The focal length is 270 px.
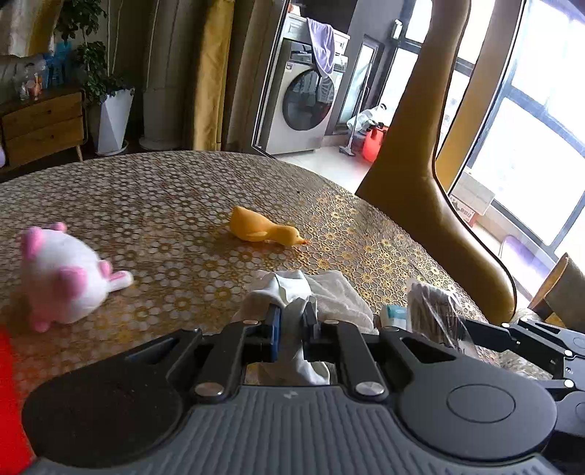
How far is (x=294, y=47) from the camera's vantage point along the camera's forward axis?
4.309ft

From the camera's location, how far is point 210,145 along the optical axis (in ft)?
4.911

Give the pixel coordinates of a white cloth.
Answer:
(289,289)

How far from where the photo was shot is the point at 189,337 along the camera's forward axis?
0.282ft

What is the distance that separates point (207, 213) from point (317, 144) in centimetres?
186.3

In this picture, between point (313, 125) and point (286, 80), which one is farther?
point (313, 125)

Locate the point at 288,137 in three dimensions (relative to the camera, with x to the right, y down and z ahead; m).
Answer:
(-0.011, -0.734, 1.794)

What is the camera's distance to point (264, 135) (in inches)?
64.95

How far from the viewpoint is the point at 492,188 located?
1823 millimetres

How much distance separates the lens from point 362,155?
229.2 centimetres

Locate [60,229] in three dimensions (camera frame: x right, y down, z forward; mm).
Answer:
(-237, -15, 210)

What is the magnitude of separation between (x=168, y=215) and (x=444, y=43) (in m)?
0.763

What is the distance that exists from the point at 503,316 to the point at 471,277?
0.159 metres

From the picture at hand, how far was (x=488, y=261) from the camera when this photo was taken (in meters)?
0.595

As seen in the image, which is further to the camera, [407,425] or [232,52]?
[232,52]

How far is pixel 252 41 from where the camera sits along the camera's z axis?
1.138 m

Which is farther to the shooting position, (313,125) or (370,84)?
(370,84)

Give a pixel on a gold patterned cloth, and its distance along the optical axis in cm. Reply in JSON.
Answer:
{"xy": [165, 205], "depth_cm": 39.3}

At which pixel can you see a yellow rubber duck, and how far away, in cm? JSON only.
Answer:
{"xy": [261, 227], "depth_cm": 36.4}

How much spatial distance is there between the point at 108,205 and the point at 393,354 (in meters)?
0.438
